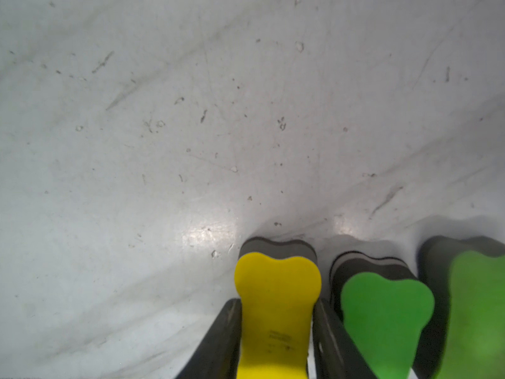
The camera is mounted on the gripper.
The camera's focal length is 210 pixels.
<question>Determine how far the end effector tips are from the yellow eraser seen at (276, 285).</question>
<answer>Looks like 0.017 meters.</answer>
